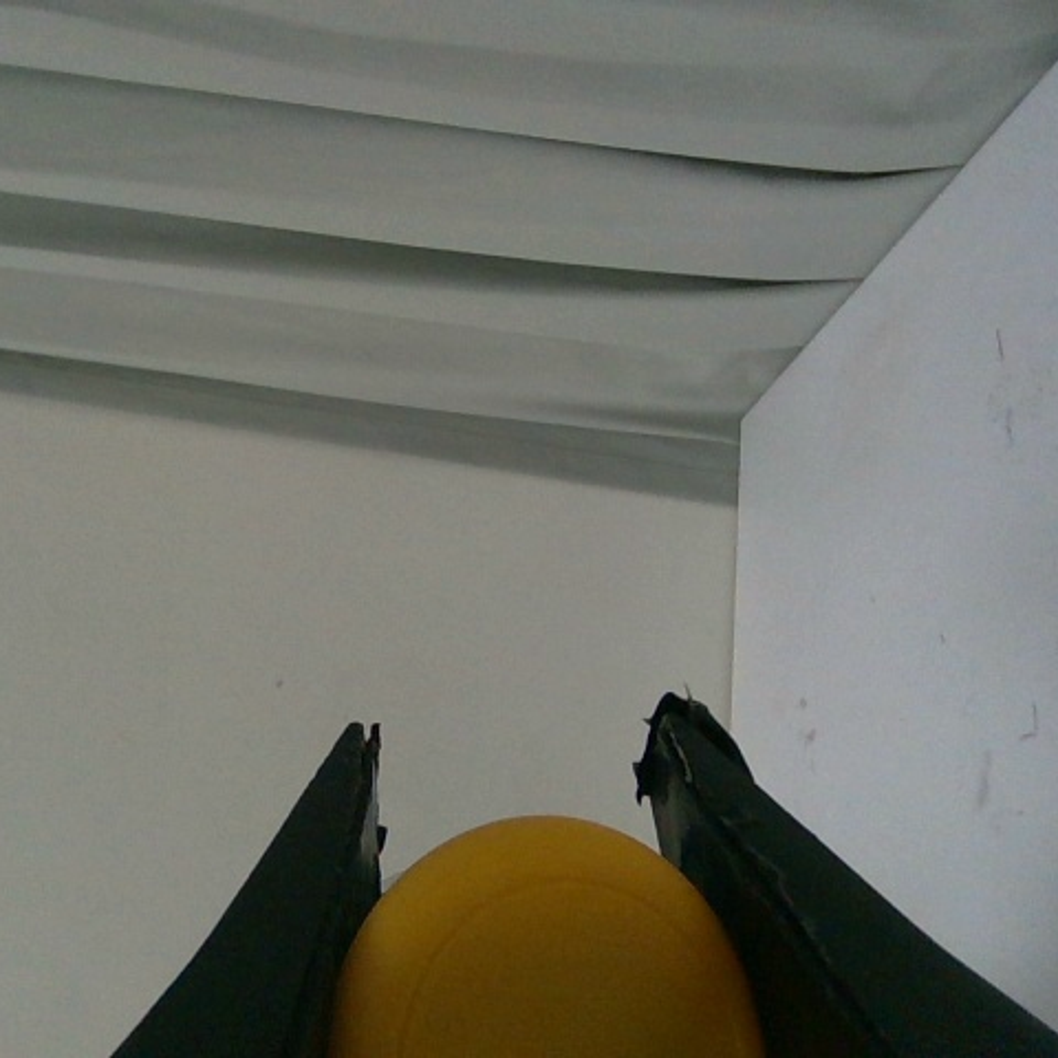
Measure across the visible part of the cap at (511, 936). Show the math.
Real size ≈ 3.1 cm
Opposite edges: (360, 936), (726, 936)
Apparent size = 726 - 360 = 366 px
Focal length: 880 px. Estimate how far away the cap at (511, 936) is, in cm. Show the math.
Distance from the camera = focal length · real size / apparent size = 880 · 3.1 / 366 = 7.5 cm
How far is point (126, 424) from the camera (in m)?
0.874
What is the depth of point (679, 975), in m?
0.070
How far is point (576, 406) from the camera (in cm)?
83.9
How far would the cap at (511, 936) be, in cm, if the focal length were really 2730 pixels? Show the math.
Distance from the camera = focal length · real size / apparent size = 2730 · 3.1 / 366 = 23.1 cm
